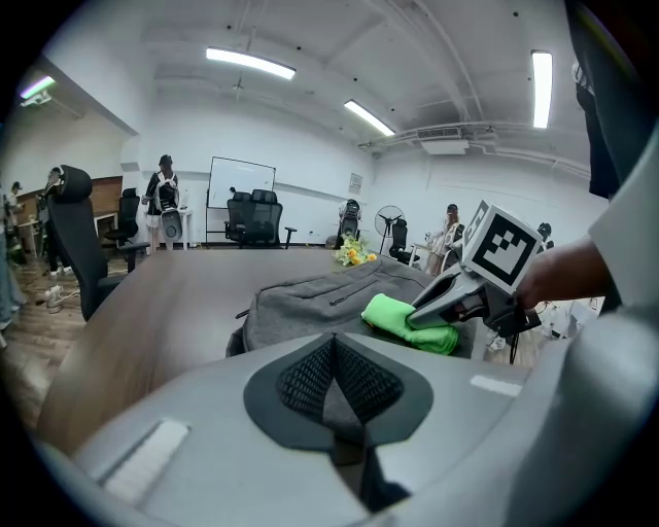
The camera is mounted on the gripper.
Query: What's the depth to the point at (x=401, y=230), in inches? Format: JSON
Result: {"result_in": 123.0}
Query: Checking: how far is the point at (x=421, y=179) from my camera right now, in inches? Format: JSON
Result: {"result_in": 127.0}
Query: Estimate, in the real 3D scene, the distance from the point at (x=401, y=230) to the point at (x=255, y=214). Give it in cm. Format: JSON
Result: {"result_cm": 277.6}
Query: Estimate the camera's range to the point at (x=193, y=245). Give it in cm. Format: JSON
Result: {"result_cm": 249.4}
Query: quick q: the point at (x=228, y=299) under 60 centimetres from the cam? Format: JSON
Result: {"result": true}
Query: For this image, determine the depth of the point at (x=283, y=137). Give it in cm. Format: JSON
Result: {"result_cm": 271.2}
